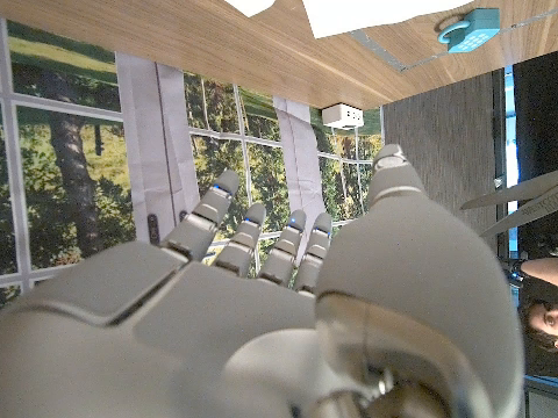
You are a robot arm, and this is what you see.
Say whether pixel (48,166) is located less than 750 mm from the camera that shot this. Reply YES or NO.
YES.

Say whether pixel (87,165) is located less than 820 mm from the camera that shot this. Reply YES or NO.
YES.

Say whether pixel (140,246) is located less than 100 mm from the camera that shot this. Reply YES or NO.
YES.

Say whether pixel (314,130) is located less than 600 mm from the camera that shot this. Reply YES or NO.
NO.

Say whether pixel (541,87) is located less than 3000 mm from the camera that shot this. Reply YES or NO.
YES.

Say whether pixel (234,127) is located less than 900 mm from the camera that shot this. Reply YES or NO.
YES.

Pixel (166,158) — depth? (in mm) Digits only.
456

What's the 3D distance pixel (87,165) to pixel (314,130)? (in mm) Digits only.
550

